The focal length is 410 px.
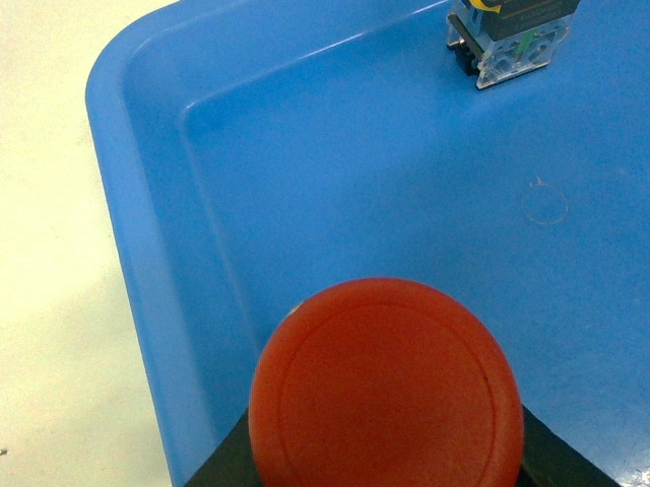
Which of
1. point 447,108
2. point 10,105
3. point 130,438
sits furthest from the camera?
point 10,105

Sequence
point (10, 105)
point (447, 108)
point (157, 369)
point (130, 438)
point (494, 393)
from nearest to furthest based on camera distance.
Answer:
point (494, 393), point (157, 369), point (130, 438), point (447, 108), point (10, 105)

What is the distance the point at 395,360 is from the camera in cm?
6.4

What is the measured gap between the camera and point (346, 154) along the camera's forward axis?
0.521ft

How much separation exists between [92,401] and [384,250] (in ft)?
0.357

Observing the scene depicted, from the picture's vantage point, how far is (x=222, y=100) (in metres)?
0.175

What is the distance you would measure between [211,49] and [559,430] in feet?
0.611

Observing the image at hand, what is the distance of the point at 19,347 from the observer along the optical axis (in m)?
0.141

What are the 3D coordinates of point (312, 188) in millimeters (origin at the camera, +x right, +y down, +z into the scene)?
(-9, -25, 155)

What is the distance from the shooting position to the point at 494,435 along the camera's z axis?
0.060 meters

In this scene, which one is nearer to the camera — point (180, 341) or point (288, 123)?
point (180, 341)

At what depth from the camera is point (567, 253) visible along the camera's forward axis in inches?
5.37

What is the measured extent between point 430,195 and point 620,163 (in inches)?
2.74

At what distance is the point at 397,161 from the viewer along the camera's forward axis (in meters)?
0.156

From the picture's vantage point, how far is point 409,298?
0.224 ft

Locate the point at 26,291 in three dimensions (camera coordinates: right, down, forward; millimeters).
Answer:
(-114, 14, 149)

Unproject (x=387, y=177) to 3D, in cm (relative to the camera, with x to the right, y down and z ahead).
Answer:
(1.9, -2.9, 15.4)

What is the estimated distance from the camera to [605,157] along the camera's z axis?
0.487 ft

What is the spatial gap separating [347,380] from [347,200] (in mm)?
96

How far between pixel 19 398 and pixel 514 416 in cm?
15.3

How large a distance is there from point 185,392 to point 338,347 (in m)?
0.058

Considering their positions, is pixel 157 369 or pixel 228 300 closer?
pixel 157 369

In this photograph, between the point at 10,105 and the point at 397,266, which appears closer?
the point at 397,266
